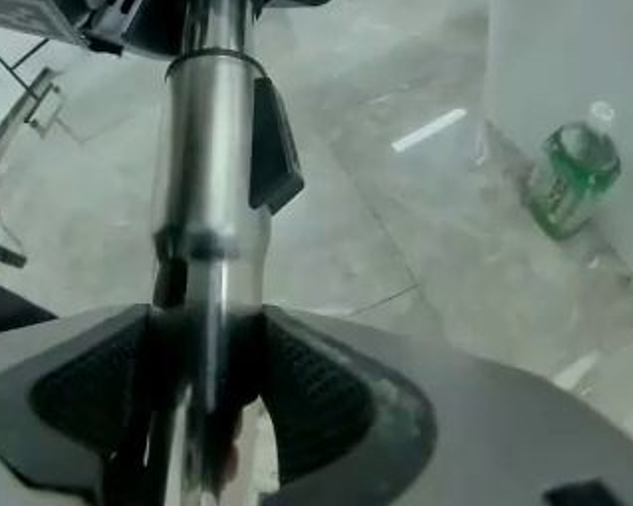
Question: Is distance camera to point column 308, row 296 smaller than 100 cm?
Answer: yes

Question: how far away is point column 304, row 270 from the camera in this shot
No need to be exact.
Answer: 54 cm

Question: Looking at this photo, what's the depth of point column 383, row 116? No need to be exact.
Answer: 64 cm

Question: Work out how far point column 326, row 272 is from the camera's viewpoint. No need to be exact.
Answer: 53 cm

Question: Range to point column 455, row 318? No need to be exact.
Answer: 47 cm

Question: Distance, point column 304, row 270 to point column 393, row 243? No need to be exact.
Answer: 15 cm

